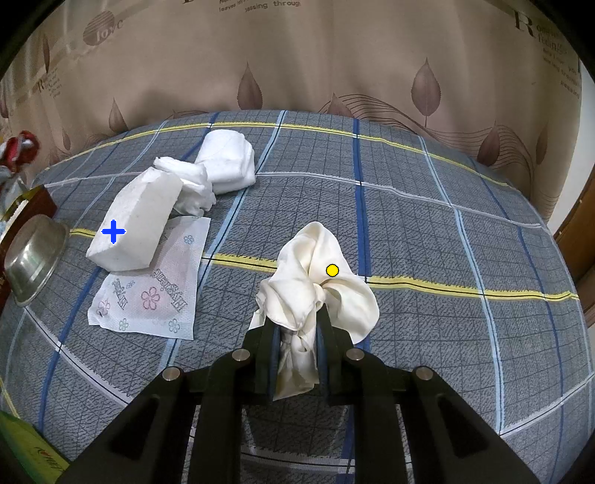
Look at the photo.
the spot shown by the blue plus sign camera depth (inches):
4.2
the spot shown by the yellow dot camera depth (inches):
4.5
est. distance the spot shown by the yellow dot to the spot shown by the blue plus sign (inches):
5.1
